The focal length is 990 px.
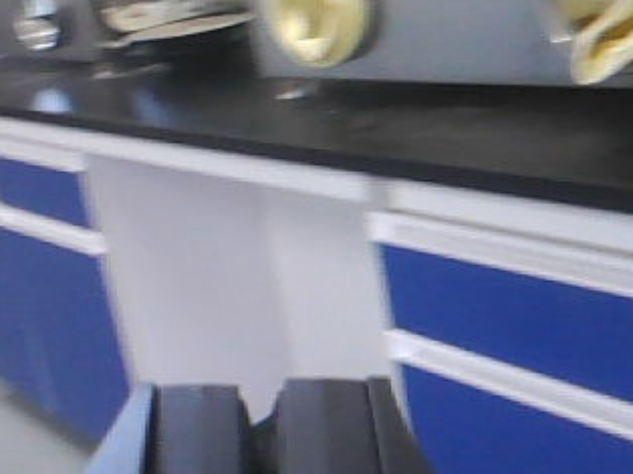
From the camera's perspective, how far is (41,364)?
1.99 m

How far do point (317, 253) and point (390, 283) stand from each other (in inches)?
22.98

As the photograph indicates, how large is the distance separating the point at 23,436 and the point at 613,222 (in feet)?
5.28

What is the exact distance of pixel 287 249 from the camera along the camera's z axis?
1.72 meters

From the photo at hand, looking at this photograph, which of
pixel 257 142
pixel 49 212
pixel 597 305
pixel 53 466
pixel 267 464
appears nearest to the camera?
pixel 267 464

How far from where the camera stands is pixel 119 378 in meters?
1.73

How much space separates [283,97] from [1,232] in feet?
2.74

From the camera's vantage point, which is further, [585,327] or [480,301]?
[480,301]

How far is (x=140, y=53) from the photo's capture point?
5.380 feet

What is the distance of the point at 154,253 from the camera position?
163.9 cm

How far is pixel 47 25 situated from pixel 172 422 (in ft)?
5.86

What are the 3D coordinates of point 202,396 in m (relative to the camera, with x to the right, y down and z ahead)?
(-0.013, 0.018, 0.116)

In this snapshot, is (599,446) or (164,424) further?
(599,446)

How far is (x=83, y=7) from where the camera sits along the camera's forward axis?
1690 mm

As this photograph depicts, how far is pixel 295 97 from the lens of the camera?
4.250 feet

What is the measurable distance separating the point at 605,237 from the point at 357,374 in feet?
2.71

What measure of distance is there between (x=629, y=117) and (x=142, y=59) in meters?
0.95

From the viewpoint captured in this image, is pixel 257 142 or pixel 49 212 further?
pixel 49 212

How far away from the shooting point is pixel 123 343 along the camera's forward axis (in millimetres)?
1666

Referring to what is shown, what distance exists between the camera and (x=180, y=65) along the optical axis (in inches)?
66.87

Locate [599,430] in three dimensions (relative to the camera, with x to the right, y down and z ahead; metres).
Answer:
(0.254, 0.174, 0.927)

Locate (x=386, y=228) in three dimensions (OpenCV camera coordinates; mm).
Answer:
(72, -9, 1041)

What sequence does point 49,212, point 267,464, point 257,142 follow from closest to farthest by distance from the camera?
point 267,464 < point 257,142 < point 49,212
